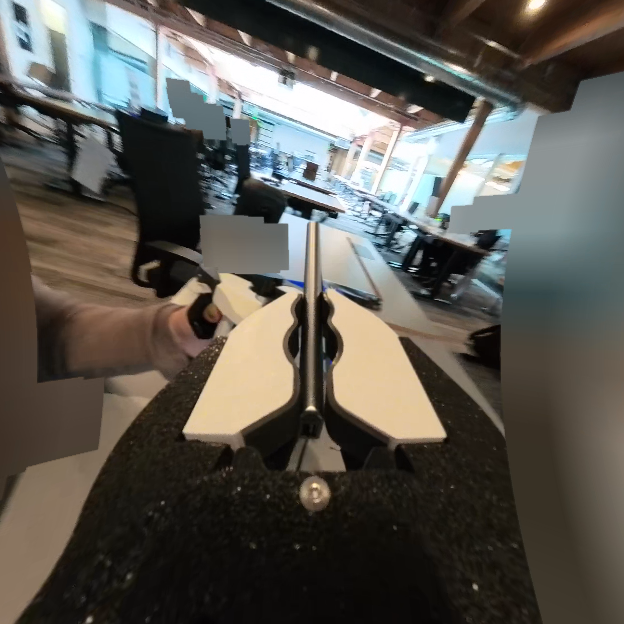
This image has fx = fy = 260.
<question>From where this photo was taken, how far away is the hub at (311, 320) in m?</question>
<answer>approximately 0.12 metres</answer>
<question>What is the distance between the camera and the surface at (69, 127) in m?</question>
<answer>approximately 2.54 metres</answer>
<question>Can you tell me which is farther away, the surface at (324, 14) or the surface at (117, 251)?</question>
<answer>the surface at (324, 14)</answer>
<question>What's the distance from my viewpoint to the surface at (85, 1) in m?</question>
<answer>approximately 4.58 metres</answer>
<question>Under 9 metres from the camera, the surface at (75, 92)? Answer yes or no.</question>
<answer>yes</answer>
<question>What's the depth to the surface at (453, 278) in m?</question>
<answer>approximately 3.81 metres</answer>
<question>How far does the surface at (453, 278) sit from the hub at (311, 320) in m?</question>
<answer>approximately 4.26 metres</answer>
